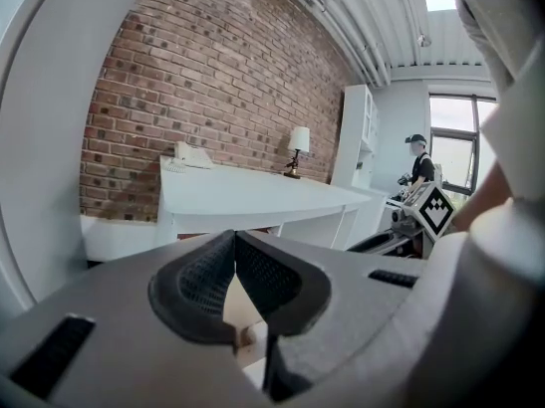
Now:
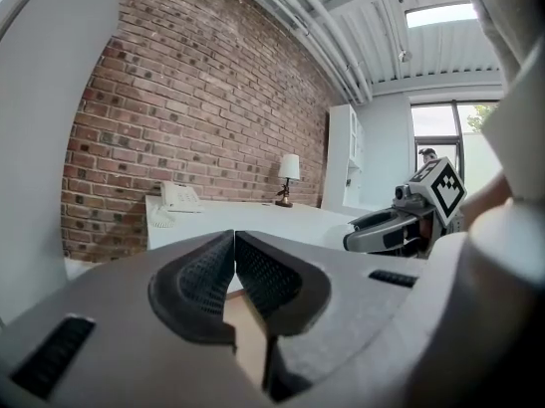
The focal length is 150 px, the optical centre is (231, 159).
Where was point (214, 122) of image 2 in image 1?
[227, 91]
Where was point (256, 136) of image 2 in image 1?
[267, 107]
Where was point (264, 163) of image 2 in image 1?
[274, 134]
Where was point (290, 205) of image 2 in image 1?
[298, 177]
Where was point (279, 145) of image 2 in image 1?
[290, 118]
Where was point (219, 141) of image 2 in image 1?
[231, 109]
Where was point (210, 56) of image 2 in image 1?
[224, 28]
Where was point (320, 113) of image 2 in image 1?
[335, 92]
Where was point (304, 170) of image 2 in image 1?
[315, 147]
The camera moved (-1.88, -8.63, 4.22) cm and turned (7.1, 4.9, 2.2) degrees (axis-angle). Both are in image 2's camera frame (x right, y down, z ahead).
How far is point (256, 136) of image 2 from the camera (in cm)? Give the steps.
Match in image 1: (267, 107)
Lens distortion: small
Corrected for the turn = (267, 107) rotated by (-7.1, -4.9, -2.2) degrees = (251, 127)
Shift in y = 127 − 136 = -9 px, too small to triangulate
Depth by eye ≈ 102.6 cm
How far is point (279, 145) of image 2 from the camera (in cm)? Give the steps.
Match in image 1: (290, 118)
Lens distortion: small
Corrected for the turn = (290, 118) rotated by (-7.1, -4.9, -2.2) degrees = (273, 136)
Shift in y = 136 − 145 = -9 px, too small to triangulate
Depth by eye ≈ 116.5 cm
